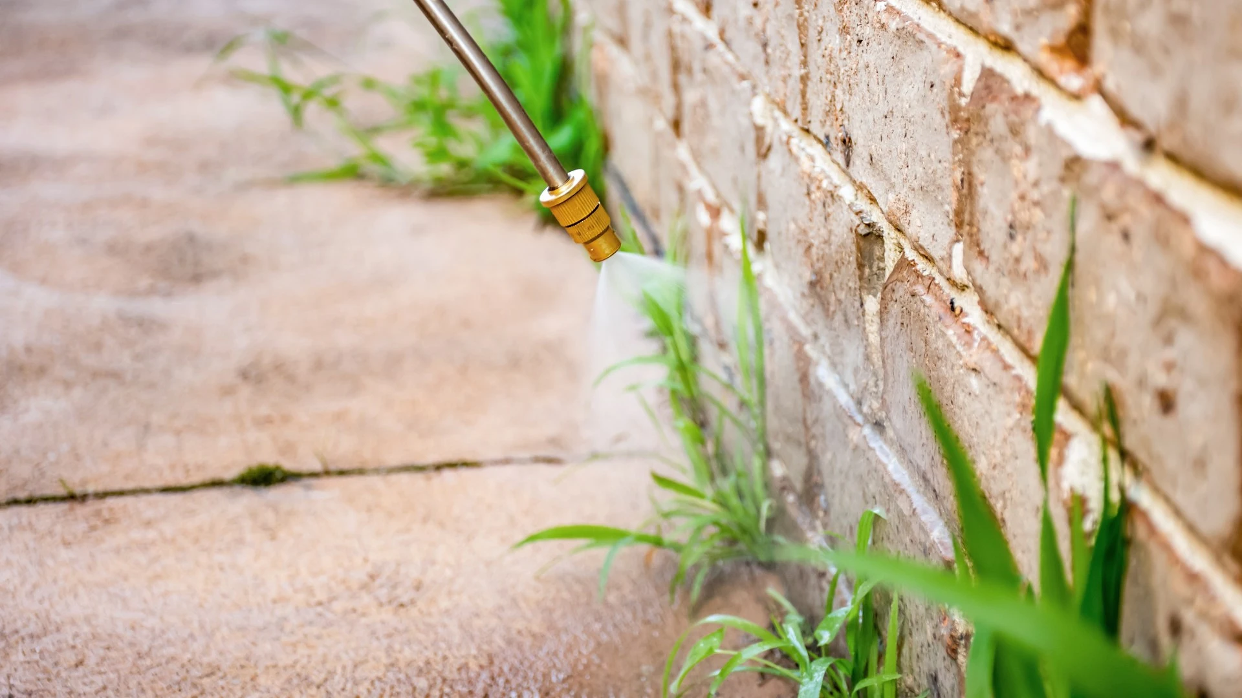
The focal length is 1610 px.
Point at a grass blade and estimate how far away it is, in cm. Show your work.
Pixel: (1052, 358)
Endpoints: (1045, 487), (1074, 199)
Size in the image = √((1074 - 1045)² + (487 - 199)²) = 289 px
Actual size ≈ 10.2 cm
Depth = focal length × actual size / size in the image = 1610 × 10.2 / 289 = 56.8 cm
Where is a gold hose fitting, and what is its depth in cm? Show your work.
Pixel: (583, 216)
Endpoints: (560, 185), (611, 254)
Size in the image = √((611 - 560)² + (254 - 185)²) = 86 px
Actual size ≈ 4.1 cm
Depth = focal length × actual size / size in the image = 1610 × 4.1 / 86 = 76.8 cm
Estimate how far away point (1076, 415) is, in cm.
58.5
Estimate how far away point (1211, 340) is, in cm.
51.0
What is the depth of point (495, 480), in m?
1.067
